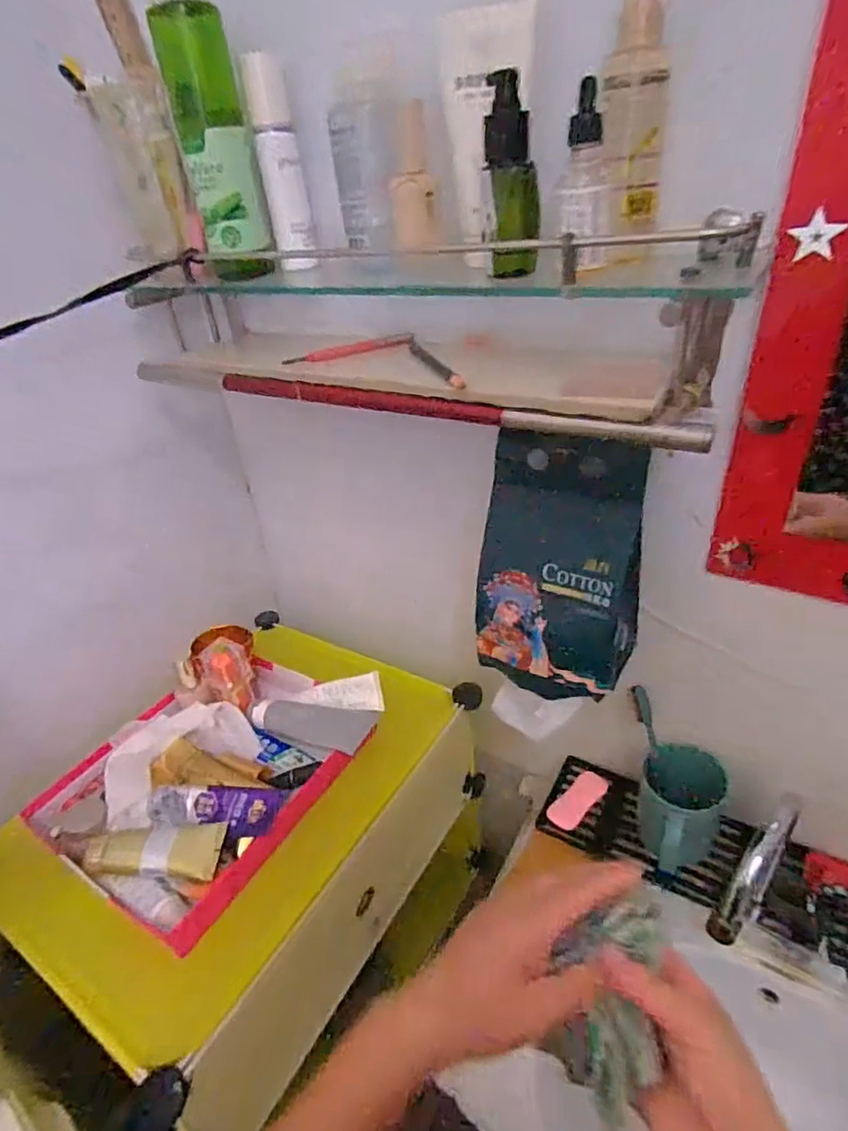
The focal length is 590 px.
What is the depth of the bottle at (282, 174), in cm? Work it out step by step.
Edges: (256, 51), (302, 270)
Real size ≈ 20.0 cm
Size in the image = √((302 − 256)² + (270 − 51)²) = 224 px
Depth = focal length × real size ÷ size in the image = 590 × 20.0 ÷ 224 = 52.7 cm
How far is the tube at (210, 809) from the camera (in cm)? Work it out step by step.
Edges: (149, 810), (278, 814)
Real size ≈ 12.9 cm
Size in the image = √((278 − 149)² + (814 − 810)²) = 129 px
Depth = focal length × real size ÷ size in the image = 590 × 12.9 ÷ 129 = 59.0 cm
